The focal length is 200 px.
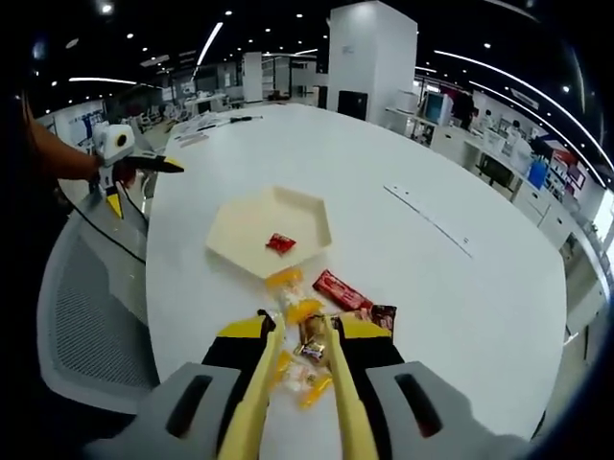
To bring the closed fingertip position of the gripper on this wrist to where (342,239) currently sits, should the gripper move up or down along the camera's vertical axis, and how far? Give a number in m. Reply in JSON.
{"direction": "up", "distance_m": 0.041}

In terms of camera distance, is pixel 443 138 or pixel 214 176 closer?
pixel 214 176

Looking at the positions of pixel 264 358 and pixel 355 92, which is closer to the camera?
pixel 264 358

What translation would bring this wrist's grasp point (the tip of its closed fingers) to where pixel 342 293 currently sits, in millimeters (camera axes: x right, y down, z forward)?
(41, 29, 133)

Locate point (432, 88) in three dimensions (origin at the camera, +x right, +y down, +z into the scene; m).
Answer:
(4.049, -4.500, 4.238)

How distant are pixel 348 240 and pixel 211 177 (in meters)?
0.419

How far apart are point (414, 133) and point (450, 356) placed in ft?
12.066

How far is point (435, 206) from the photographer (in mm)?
450

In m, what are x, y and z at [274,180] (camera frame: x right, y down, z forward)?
(-0.074, -0.129, 0.505)

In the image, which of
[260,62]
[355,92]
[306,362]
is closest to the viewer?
[306,362]

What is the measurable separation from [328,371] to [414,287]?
0.186 meters

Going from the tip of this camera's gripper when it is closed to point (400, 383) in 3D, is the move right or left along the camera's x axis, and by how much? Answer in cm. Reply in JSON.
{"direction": "right", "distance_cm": 2.5}

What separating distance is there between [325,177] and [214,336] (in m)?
0.449

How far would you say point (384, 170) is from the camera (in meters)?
0.588

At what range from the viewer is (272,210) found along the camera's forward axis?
0.406m

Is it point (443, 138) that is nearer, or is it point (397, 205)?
point (397, 205)

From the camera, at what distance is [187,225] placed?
372 mm

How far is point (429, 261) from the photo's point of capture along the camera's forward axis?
0.317 meters

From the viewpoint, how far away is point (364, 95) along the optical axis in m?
2.282

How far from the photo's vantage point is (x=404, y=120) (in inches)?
107.33

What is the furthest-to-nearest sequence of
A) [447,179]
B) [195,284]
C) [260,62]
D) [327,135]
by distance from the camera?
[260,62] > [327,135] > [447,179] > [195,284]

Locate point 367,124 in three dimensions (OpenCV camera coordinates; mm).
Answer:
(399, -667, 1097)

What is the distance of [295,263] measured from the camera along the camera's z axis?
28.1cm

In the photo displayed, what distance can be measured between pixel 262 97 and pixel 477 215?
6.467m

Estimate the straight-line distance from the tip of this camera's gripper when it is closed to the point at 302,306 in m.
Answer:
0.124

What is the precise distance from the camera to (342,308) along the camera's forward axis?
253 millimetres

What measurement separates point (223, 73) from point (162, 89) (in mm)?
1988
